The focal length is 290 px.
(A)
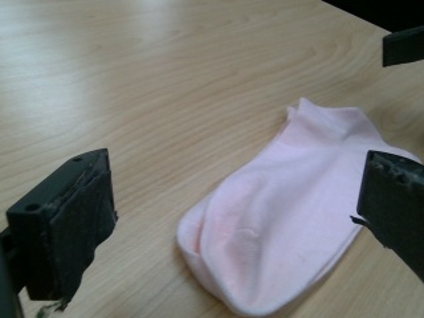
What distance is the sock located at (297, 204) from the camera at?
About 167 millimetres
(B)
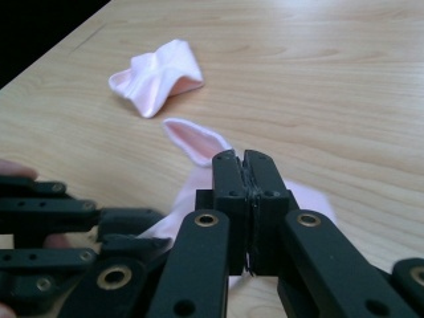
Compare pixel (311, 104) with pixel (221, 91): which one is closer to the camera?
Pixel (311, 104)
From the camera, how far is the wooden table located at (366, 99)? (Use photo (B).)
About 211 millimetres
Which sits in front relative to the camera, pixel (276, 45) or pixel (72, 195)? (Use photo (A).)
Pixel (72, 195)
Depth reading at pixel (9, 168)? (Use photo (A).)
About 157 millimetres
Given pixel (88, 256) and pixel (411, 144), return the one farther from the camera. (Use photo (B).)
Pixel (411, 144)
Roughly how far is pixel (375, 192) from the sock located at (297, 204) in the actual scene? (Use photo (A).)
About 82 millimetres
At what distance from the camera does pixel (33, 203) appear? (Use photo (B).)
About 160 millimetres
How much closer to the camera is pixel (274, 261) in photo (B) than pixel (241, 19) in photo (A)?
298 millimetres
